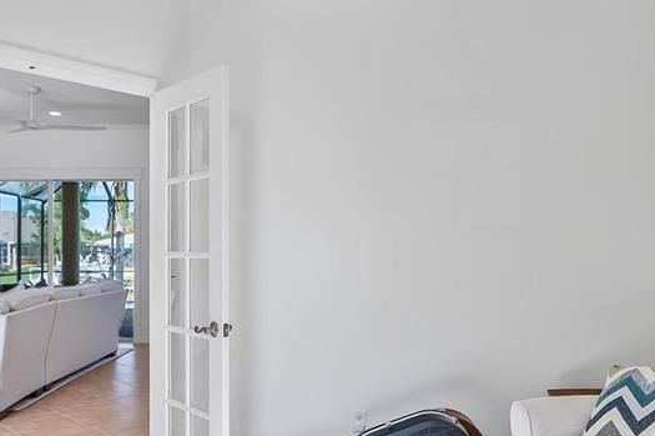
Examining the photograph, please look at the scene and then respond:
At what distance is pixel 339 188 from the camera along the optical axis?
2.99 m

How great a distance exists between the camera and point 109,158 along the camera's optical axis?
7.32 m

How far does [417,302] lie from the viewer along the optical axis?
298 cm

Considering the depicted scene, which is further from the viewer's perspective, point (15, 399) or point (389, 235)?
point (15, 399)

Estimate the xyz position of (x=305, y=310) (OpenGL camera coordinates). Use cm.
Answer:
(-12, -47, -294)

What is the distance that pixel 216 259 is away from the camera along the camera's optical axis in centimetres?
239

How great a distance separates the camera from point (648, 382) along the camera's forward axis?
81.9 inches

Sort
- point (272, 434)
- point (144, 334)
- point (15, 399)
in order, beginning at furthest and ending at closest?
point (144, 334), point (15, 399), point (272, 434)

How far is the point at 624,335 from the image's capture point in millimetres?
3006

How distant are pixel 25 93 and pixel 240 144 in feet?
13.1

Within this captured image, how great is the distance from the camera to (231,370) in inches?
114

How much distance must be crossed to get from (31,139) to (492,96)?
241 inches

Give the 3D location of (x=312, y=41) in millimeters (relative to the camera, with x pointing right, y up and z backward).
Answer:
(-81, 862, -3036)

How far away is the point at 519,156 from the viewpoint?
304cm

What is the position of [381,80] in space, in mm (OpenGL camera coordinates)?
(260, 671, -3036)

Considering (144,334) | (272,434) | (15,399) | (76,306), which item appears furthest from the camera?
(144,334)

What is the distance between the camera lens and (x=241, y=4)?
3.02 m

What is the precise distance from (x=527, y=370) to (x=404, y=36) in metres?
1.77

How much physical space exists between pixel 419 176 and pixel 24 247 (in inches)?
284

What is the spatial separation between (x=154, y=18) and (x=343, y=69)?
0.94 metres

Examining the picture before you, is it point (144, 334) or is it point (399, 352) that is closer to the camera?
point (399, 352)

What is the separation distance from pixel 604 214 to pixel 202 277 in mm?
1998
